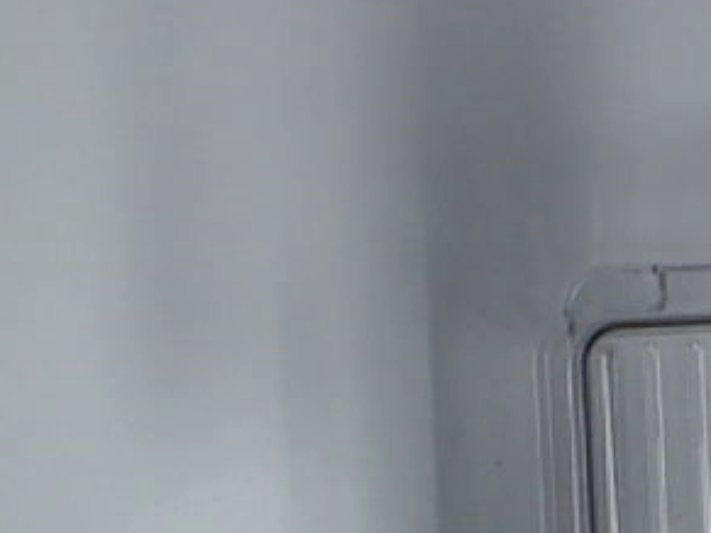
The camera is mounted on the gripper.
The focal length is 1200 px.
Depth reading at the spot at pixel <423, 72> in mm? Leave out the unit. 303
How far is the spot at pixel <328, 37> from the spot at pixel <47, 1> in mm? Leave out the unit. 69
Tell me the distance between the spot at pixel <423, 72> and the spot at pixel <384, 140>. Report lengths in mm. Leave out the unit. 20
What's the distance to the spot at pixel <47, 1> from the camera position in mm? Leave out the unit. 303
